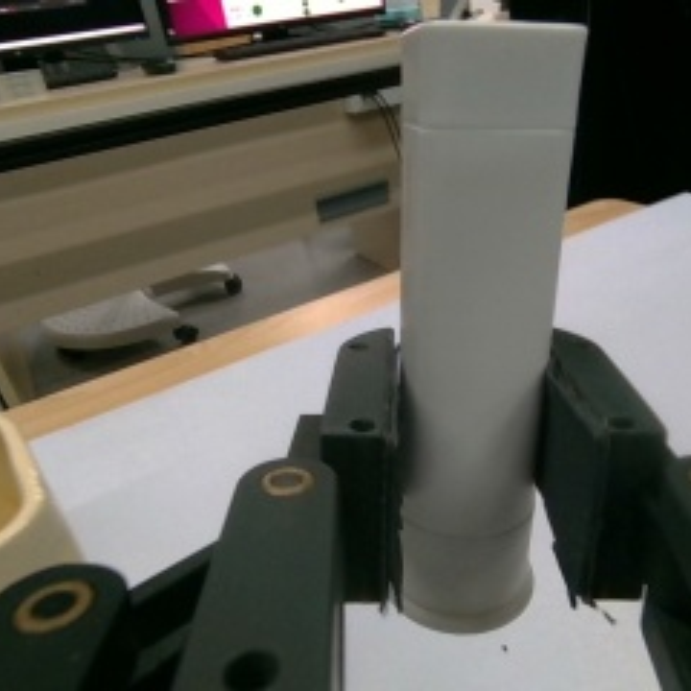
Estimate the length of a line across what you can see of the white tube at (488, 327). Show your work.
Real span ≈ 2.1 cm
Opposite edges: (400, 326), (549, 328)
Span in the image = √((549 − 400)² + (328 − 326)²) = 149 px
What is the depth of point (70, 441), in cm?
38.1
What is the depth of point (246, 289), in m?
2.09
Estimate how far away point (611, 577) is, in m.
0.08
